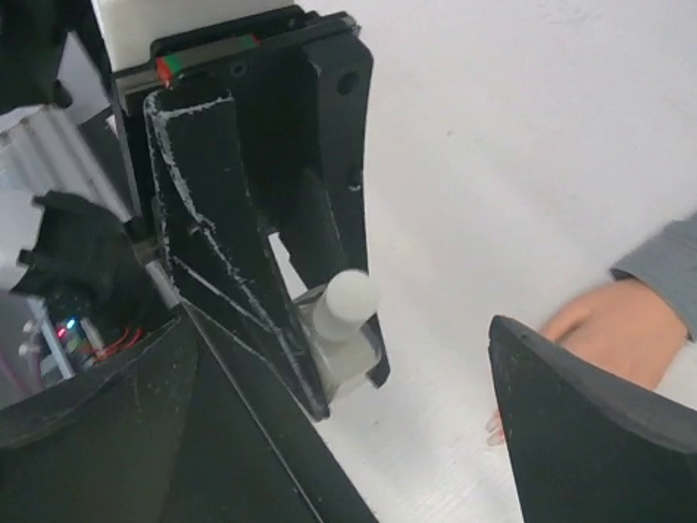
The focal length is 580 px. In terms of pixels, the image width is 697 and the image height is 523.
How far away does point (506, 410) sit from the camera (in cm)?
13.2

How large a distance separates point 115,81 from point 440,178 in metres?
0.42

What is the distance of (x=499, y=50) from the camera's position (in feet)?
1.98

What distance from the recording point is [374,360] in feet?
0.66

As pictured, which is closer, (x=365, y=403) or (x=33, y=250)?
(x=33, y=250)

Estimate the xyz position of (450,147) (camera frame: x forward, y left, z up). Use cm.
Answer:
(56.3, -10.0, 11.2)

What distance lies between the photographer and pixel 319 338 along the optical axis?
19.1 cm

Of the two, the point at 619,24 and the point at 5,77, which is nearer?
the point at 5,77

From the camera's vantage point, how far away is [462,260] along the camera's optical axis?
511mm

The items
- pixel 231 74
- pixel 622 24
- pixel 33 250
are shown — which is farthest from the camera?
pixel 622 24

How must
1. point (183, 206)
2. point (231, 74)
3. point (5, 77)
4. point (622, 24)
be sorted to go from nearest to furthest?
point (231, 74), point (183, 206), point (5, 77), point (622, 24)

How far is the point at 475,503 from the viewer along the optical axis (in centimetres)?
43.0

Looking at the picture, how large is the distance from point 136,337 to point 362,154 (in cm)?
41.1

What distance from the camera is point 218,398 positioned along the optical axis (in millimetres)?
502

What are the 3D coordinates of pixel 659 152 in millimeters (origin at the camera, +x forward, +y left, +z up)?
(517, -282, 99)

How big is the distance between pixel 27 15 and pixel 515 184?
0.42 meters

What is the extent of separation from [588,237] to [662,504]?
46.4 centimetres

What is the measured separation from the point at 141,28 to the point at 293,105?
0.163 feet

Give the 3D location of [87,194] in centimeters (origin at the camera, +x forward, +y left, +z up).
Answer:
(62.4, 28.5, 7.3)

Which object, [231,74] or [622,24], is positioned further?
[622,24]

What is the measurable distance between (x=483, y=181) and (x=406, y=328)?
160 mm

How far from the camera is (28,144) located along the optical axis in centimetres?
67.7

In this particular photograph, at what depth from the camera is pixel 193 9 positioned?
6.08 inches
